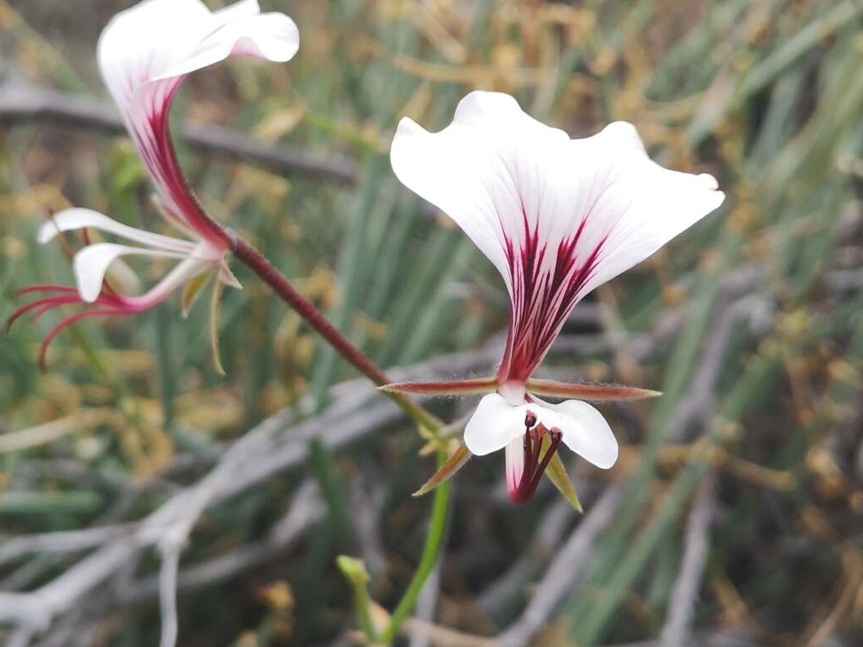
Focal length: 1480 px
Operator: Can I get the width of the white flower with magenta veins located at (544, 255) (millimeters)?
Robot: 38 millimeters
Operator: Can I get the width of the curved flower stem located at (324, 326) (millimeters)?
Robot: 2 millimeters
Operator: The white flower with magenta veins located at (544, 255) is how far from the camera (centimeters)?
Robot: 15.6 centimeters
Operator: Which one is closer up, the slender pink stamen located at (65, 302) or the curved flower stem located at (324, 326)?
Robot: the curved flower stem
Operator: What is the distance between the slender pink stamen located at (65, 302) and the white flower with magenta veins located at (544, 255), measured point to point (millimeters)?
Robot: 65 millimeters
